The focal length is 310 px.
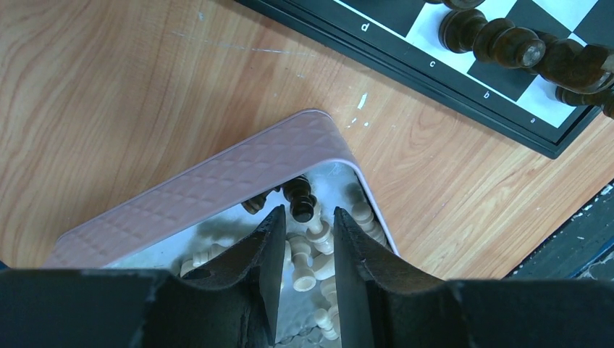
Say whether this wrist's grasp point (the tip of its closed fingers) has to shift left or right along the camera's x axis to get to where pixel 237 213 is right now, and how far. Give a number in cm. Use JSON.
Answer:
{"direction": "left", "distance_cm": 4.2}

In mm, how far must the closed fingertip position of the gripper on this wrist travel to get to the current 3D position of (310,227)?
38

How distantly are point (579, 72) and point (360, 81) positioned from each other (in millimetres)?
86

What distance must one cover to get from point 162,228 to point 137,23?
0.08 meters

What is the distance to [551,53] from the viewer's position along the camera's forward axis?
12.3cm

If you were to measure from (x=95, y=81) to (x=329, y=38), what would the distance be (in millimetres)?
101

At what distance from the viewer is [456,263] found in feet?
0.83

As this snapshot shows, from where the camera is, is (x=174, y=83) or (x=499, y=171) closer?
(x=174, y=83)

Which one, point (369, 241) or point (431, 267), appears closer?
point (369, 241)

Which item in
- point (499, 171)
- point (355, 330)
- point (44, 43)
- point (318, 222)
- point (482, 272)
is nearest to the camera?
point (355, 330)

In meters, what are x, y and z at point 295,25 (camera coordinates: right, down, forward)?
(-0.007, -0.057, 0.117)

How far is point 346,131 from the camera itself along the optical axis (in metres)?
0.17

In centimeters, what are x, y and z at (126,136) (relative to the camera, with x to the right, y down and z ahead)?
(-8.9, -1.9, 14.9)

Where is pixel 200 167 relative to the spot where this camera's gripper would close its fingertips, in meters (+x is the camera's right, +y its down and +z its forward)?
(-0.055, -0.022, 0.009)

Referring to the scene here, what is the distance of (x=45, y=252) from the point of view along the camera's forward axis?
176 millimetres

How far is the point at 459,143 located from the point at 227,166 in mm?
135

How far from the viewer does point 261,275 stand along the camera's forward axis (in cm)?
7.3

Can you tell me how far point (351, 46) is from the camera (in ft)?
0.41

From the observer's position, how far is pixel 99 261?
0.13 m

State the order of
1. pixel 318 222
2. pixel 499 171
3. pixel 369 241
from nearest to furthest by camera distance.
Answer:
pixel 369 241, pixel 318 222, pixel 499 171

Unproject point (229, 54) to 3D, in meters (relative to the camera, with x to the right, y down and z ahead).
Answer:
(-0.037, -0.054, 0.137)

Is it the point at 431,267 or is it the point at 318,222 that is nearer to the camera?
the point at 318,222

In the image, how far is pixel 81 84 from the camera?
0.436 ft

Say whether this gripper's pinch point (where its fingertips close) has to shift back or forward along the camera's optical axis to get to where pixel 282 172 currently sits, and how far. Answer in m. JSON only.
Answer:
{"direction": "back", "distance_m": 0.027}

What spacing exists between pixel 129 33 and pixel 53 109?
0.05 metres

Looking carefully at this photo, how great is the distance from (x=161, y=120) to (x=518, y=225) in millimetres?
258

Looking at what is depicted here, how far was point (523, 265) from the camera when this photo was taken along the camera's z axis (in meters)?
0.27
